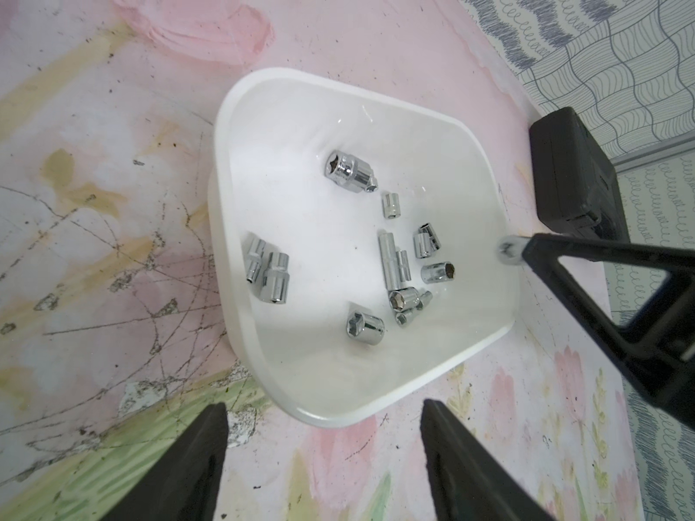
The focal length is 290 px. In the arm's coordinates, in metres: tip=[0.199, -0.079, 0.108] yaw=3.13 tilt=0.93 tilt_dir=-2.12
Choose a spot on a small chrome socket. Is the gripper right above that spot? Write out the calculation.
Small chrome socket: pixel (348, 170)
Spot straight below the gripper: (289, 408)
Offset right in the picture ≈ 0.067 m
Offset up in the picture ≈ 0.145 m
Picture right, in the arm's axes = (cos(yaw), sin(yaw)) = (cos(3.13), sin(3.13)) = (-1.000, 0.012)
Picture up, in the arm's axes = (-sin(yaw), cos(yaw)) = (-0.012, -1.000)
Move = offset right * picture right + offset up * picture up = 0.067 * (-1.000, 0.012) + 0.145 * (-0.012, -1.000) = (-0.069, -0.144) m
Goal = tip + move = (0.199, -0.079) + (-0.069, -0.144) = (0.130, -0.223) m
Length of the move = sqrt((-0.069)^2 + (-0.144)^2) = 0.160 m
Lined up (within 0.02 m)? 0.160 >= 0.02, so no
